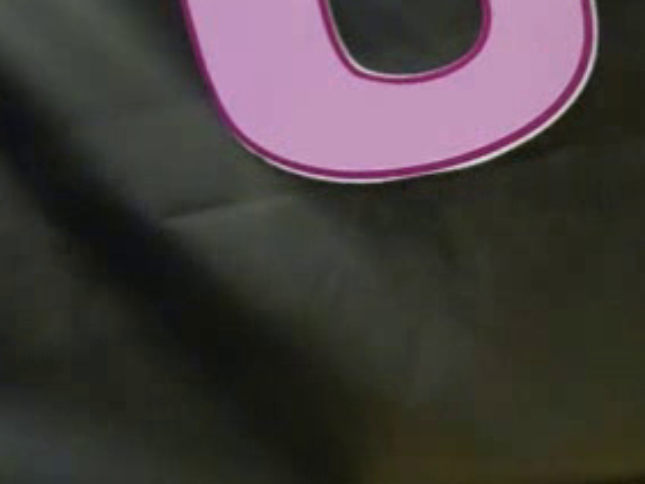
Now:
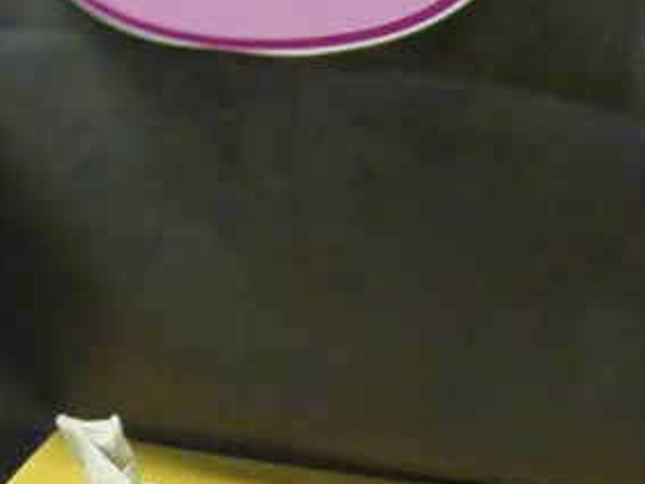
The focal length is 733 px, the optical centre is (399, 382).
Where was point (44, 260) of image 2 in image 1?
[324, 380]
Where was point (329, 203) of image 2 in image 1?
[542, 269]
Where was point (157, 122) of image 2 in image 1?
[384, 245]
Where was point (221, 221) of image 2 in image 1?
[463, 308]
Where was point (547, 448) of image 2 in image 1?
out of view
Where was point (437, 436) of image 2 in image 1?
out of view
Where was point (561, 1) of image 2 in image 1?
out of view
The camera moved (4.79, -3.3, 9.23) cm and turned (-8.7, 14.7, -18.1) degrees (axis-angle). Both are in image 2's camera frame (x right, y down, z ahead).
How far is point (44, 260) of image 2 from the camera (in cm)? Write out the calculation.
Match in image 1: (324, 380)
Lens distortion: too large to triangulate
Estimated depth ≈ 42.1 cm
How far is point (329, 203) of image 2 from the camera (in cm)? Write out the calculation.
Match in image 1: (542, 269)
Lens distortion: too large to triangulate
Estimated depth ≈ 40.3 cm
